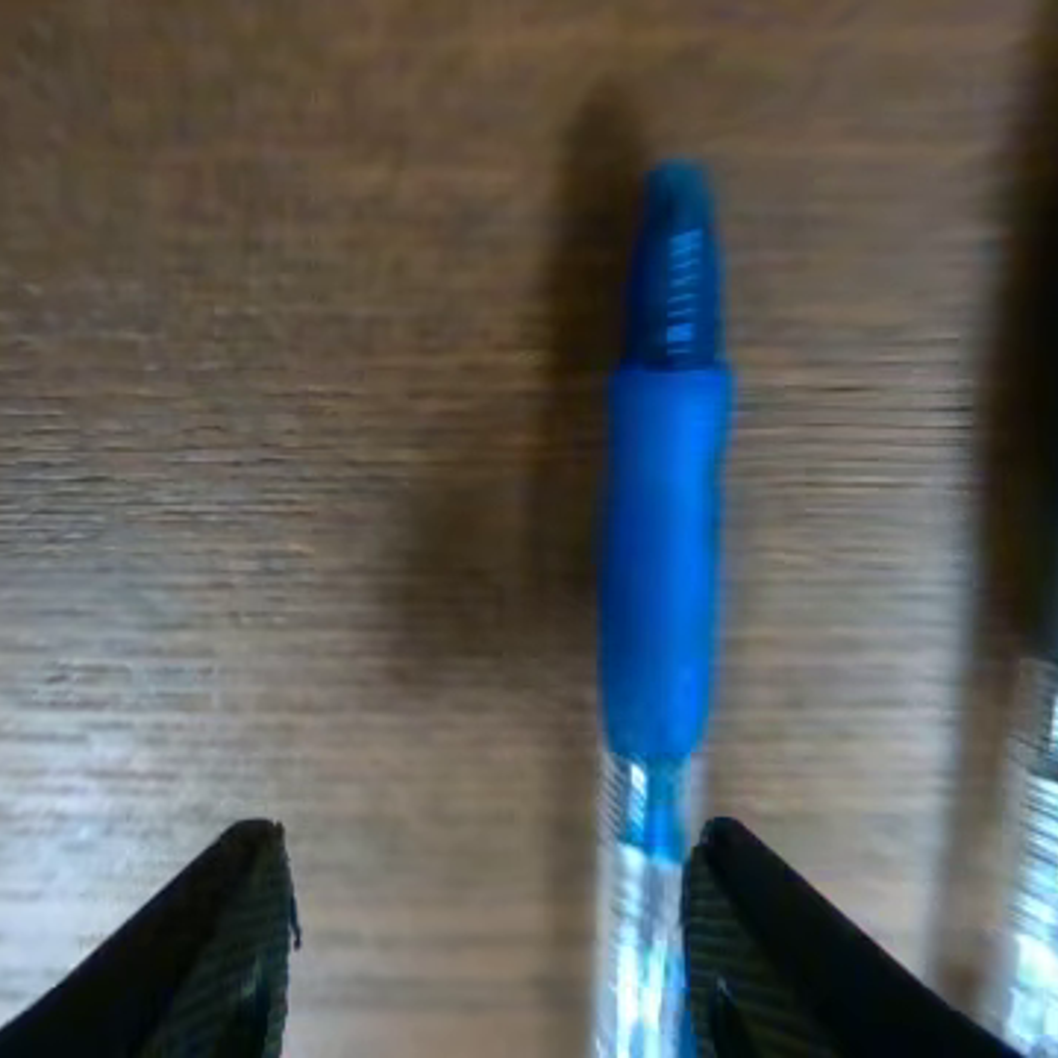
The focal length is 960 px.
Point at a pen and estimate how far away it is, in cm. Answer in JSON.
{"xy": [668, 386], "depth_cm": 8.3}
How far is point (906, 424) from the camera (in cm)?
9.4
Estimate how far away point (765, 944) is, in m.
0.070
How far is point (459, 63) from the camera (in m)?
0.083
